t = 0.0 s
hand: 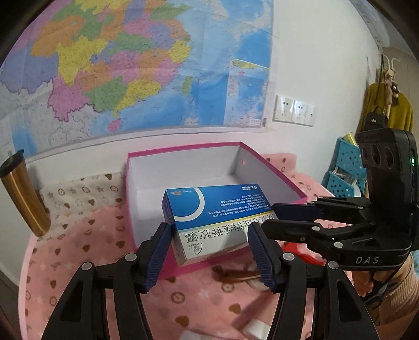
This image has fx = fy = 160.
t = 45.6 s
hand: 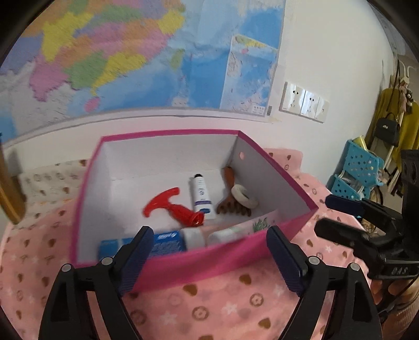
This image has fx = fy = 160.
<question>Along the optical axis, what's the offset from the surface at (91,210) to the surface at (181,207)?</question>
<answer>9.5 centimetres</answer>
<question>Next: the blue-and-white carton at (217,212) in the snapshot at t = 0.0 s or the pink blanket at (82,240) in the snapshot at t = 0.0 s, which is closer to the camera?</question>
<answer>The blue-and-white carton</answer>
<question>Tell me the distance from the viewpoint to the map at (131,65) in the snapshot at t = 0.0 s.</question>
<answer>24.3 centimetres</answer>
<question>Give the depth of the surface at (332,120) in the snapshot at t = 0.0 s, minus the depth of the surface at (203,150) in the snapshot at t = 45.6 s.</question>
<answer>23.2 centimetres</answer>
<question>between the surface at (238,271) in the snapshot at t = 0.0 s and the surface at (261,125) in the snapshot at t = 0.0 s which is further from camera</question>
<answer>The surface at (261,125) in the snapshot at t = 0.0 s</answer>
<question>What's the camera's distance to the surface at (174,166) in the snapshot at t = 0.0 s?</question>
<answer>37.5 centimetres</answer>
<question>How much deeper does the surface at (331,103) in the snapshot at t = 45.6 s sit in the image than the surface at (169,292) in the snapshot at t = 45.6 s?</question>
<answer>24.3 centimetres</answer>
